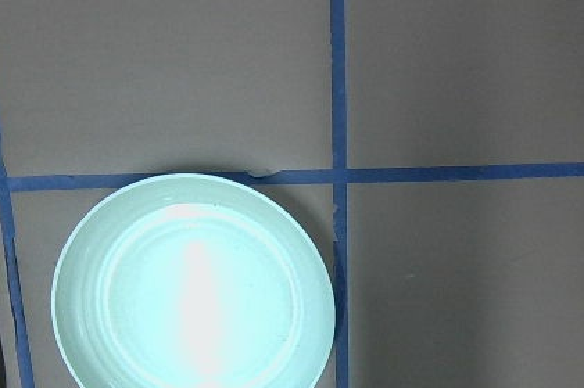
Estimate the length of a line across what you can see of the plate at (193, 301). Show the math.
Actual span ≈ 19.7 cm
Opposite edges: (55, 276), (332, 340)
Apparent span = √((332 - 55)² + (340 - 276)²) = 284 px
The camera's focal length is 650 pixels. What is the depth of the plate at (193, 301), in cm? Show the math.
Depth = focal length · actual span / apparent span = 650 · 19.7 / 284 = 45.1 cm
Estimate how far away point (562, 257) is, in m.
0.466
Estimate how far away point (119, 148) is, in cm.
44.9
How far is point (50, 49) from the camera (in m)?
0.434
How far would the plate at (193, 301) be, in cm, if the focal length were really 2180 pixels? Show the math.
Depth = focal length · actual span / apparent span = 2180 · 19.7 / 284 = 151.2 cm
